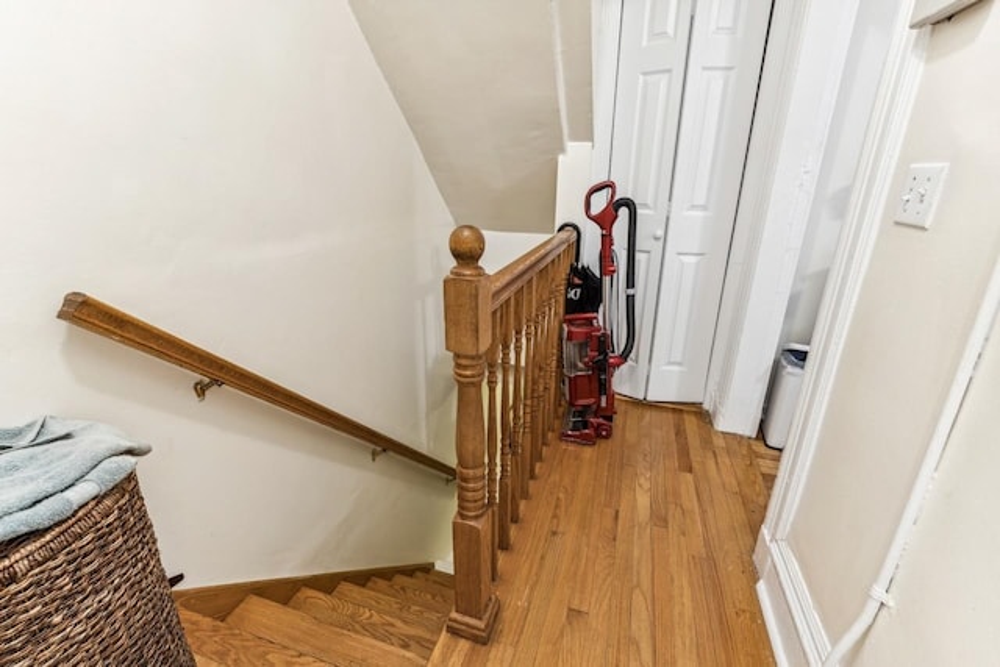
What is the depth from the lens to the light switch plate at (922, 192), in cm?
88.3
